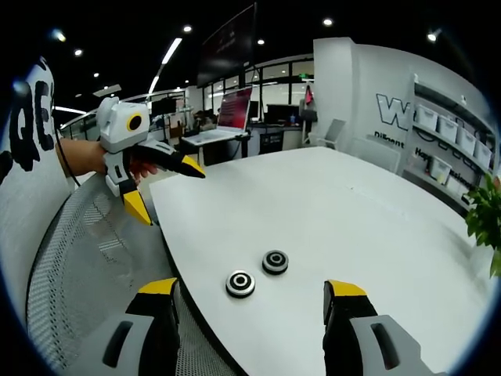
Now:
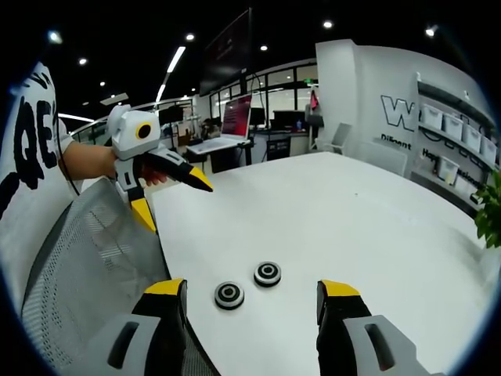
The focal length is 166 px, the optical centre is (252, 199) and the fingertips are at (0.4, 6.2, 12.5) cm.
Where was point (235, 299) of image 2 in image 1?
[246, 288]
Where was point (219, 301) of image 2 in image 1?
[231, 290]
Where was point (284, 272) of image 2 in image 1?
[290, 260]
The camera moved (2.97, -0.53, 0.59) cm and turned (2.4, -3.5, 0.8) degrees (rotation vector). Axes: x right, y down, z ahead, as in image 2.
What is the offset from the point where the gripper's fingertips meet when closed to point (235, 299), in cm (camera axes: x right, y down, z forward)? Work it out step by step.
In image 1: (246, 288)
Lens distortion: too large to triangulate
Estimated depth ≈ 19.4 cm
Right of the camera ≈ -2.3 cm
Down from the camera ≈ 13.6 cm
Offset = (right, down, depth) - fingertips = (-2.3, 13.6, 19.4) - (0.4, 6.2, 12.5) = (-2.7, 7.4, 6.9) cm
Between the fingers? no
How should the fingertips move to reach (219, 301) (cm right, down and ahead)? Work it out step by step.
In image 1: (231, 290)
Lens distortion: too large to triangulate
Estimated depth ≈ 19.1 cm
Right of the camera ≈ -4.4 cm
Down from the camera ≈ 13.9 cm
Offset = (right, down, depth) - fingertips = (-4.4, 13.9, 19.1) - (0.4, 6.2, 12.5) = (-4.8, 7.7, 6.6) cm
Between the fingers? no
